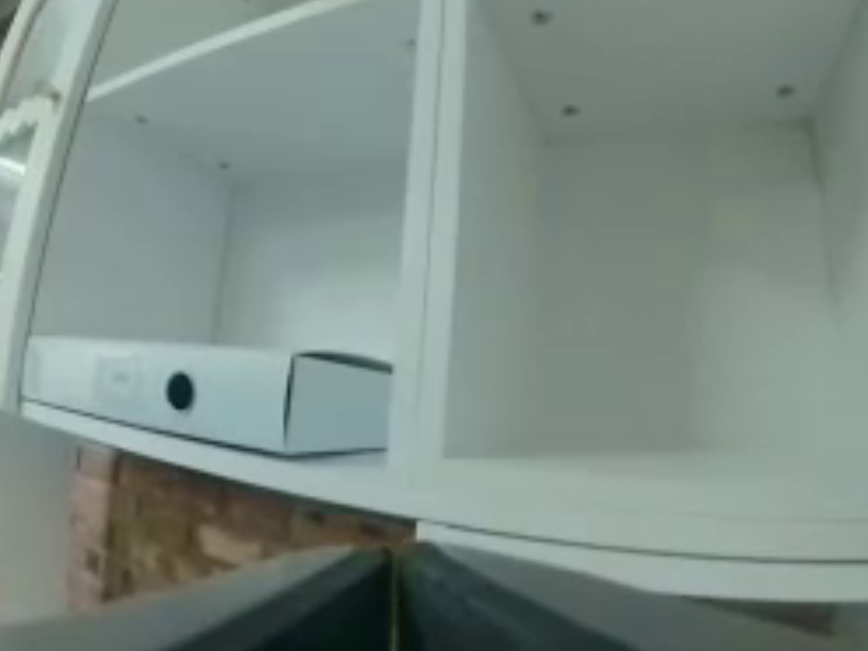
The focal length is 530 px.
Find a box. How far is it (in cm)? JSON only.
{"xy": [211, 390], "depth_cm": 31.4}
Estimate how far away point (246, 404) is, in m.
0.302
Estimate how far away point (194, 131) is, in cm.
54.6
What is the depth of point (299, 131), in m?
0.535
